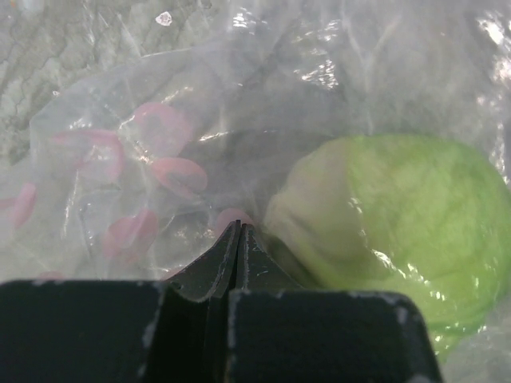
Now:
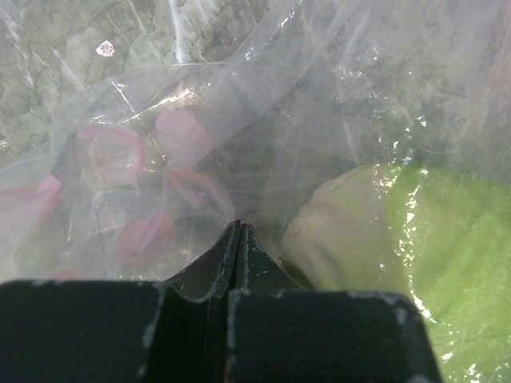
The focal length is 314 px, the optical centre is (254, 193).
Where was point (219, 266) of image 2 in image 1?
on the gripper
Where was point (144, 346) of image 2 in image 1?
on the gripper
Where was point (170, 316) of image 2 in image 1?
on the gripper
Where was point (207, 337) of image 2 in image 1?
on the gripper
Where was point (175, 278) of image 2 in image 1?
on the gripper
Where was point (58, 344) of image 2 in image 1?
on the gripper
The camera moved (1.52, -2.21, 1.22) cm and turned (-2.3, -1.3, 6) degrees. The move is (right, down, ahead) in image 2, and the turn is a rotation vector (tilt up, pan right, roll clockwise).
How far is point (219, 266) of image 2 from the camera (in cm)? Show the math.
In image 1: it moves with the camera, so can't triangulate
Estimated depth ≈ 9.1 cm
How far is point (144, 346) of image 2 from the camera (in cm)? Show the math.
In image 1: it moves with the camera, so can't triangulate
Estimated depth ≈ 3.1 cm
